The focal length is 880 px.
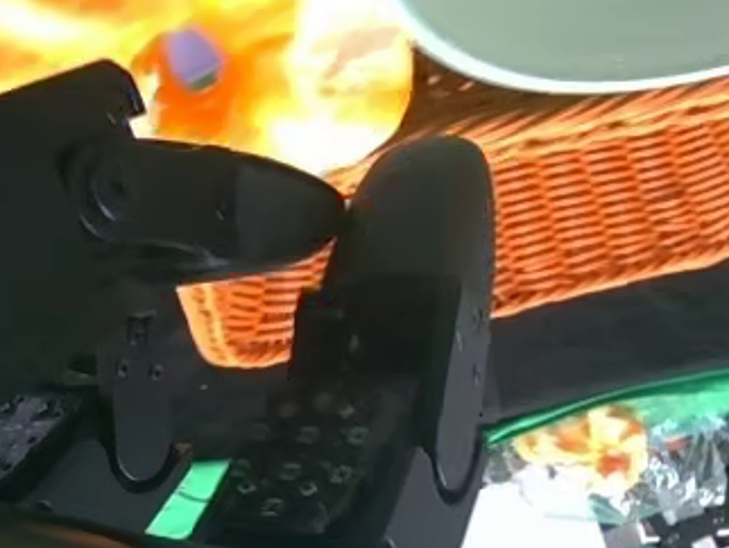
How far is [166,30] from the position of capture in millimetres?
196

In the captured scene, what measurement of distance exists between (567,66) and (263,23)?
6.7 centimetres

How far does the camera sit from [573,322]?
89.9 cm

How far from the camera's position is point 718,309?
923mm

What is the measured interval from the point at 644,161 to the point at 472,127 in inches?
8.67

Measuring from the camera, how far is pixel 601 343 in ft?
2.940

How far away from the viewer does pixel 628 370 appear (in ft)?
2.922

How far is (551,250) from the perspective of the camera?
1.404ft

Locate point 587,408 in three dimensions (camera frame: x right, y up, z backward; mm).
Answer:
(233, -142, -915)

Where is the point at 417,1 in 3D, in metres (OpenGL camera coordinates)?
(0.010, 0.052, -0.177)

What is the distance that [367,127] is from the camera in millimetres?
213

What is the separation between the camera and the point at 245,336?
0.391m

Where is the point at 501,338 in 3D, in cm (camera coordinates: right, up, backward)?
(13.7, -6.6, -88.4)

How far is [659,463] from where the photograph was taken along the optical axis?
92.6 cm
